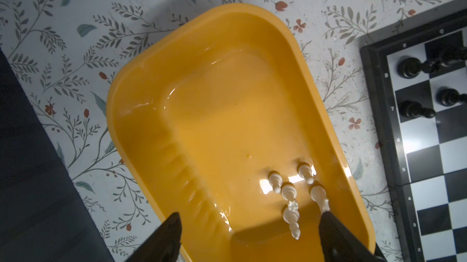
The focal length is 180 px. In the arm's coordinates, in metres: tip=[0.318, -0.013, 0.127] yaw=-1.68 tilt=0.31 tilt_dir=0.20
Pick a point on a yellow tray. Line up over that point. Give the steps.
Yellow tray: at (217, 116)
Where the gripper would land: (257, 151)
Gap right in the picture ≈ -0.044 m
Gap up in the picture ≈ 0.038 m
Picture right, in the arm's axes = (cos(yaw), sin(yaw)) = (cos(-1.68), sin(-1.68)) = (-0.109, -0.994)
Picture up, in the arm's axes = (-sin(yaw), cos(yaw)) = (0.994, -0.109)
Move = gap right · picture right + gap up · picture up = -0.044 · (-0.109, -0.994) + 0.038 · (0.994, -0.109) = (0.043, 0.040) m
Goal = tip + move = (0.318, -0.013) + (0.043, 0.040) = (0.361, 0.027) m
Length of the move = √(0.043² + 0.040²) = 0.059 m
Lined up before the move (within 0.02 m)? 0.059 ≥ 0.02, so no
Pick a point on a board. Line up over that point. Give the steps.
Board: at (440, 152)
Where the gripper would land: (257, 151)
Gap right in the picture ≈ 0.186 m
Gap up in the picture ≈ 0.006 m
Picture right, in the arm's axes = (cos(yaw), sin(yaw)) = (cos(-1.68), sin(-1.68)) = (-0.109, -0.994)
Picture up, in the arm's axes = (-sin(yaw), cos(yaw)) = (0.994, -0.109)
Move = gap right · picture right + gap up · picture up = 0.186 · (-0.109, -0.994) + 0.006 · (0.994, -0.109) = (-0.014, -0.186) m
Goal = tip + move = (0.318, -0.013) + (-0.014, -0.186) = (0.304, -0.199) m
Length of the move = √((-0.014)² + (-0.186)²) = 0.187 m
Lined up before the move (within 0.02 m)? 0.187 ≥ 0.02, so no
